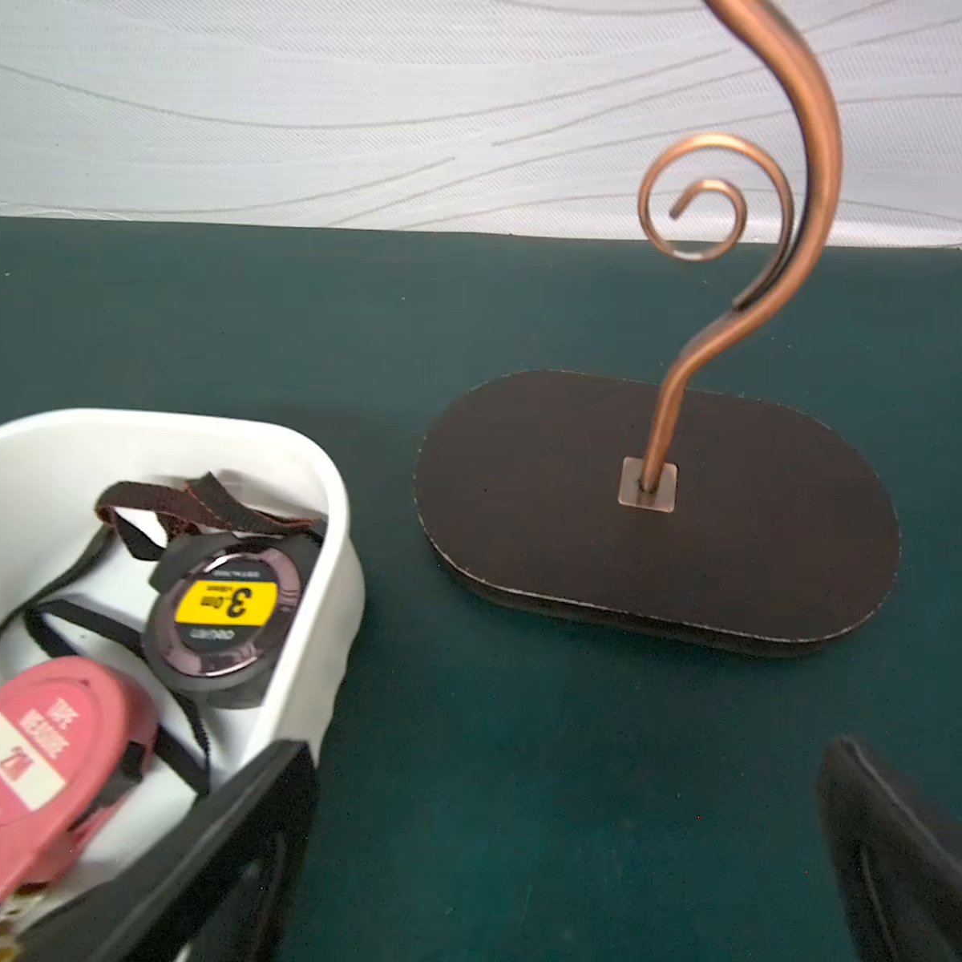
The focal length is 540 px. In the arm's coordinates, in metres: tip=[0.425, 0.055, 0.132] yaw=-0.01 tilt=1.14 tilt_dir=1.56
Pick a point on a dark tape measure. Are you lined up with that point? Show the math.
Dark tape measure: pixel (227, 579)
Spot straight below the gripper: (558, 862)
Error right in the picture ≈ -0.132 m
Error up in the picture ≈ 0.082 m
Picture right, in the arm's axes = (cos(yaw), sin(yaw)) = (cos(-0.01), sin(-0.01)) = (1.000, -0.010)
Picture up, in the arm's axes = (-sin(yaw), cos(yaw)) = (0.010, 1.000)
Move = error right × picture right + error up × picture up = -0.132 × (1.000, -0.010) + 0.082 × (0.010, 1.000) = (-0.131, 0.083) m
Target = tip + move = (0.425, 0.055) + (-0.131, 0.083) = (0.294, 0.138) m
Distance to move = √((-0.131)² + 0.083²) = 0.155 m
Lined up (within 0.02 m)? 0.155 ≥ 0.02, so no
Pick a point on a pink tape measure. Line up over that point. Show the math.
Pink tape measure: pixel (34, 773)
Spot straight below the gripper: (558, 862)
Error right in the picture ≈ -0.177 m
Error up in the picture ≈ 0.019 m
Picture right, in the arm's axes = (cos(yaw), sin(yaw)) = (cos(-0.01), sin(-0.01)) = (1.000, -0.010)
Picture up, in the arm's axes = (-sin(yaw), cos(yaw)) = (0.010, 1.000)
Move = error right × picture right + error up × picture up = -0.177 × (1.000, -0.010) + 0.019 × (0.010, 1.000) = (-0.177, 0.021) m
Target = tip + move = (0.425, 0.055) + (-0.177, 0.021) = (0.248, 0.076) m
Distance to move = √((-0.177)² + 0.021²) = 0.178 m
Lined up before the move (within 0.02 m)? 0.178 ≥ 0.02, so no
